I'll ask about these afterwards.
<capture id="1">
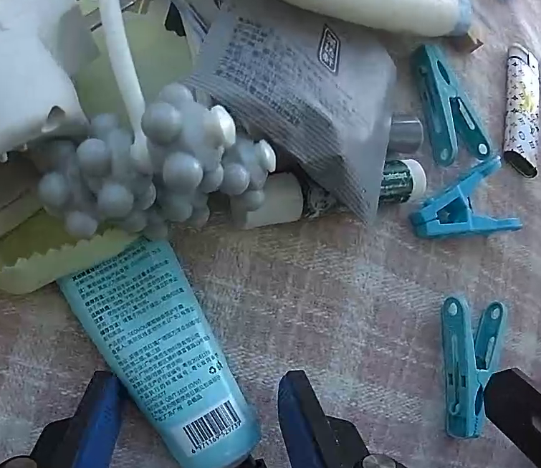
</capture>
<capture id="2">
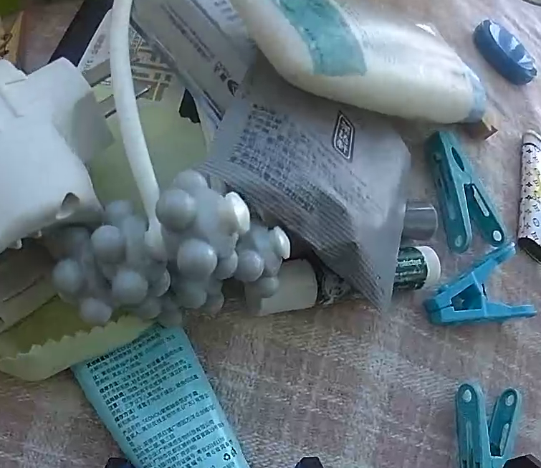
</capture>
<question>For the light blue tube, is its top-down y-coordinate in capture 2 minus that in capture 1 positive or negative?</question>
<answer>positive</answer>
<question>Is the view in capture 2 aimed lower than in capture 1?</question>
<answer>no</answer>
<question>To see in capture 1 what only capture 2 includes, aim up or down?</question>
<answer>up</answer>
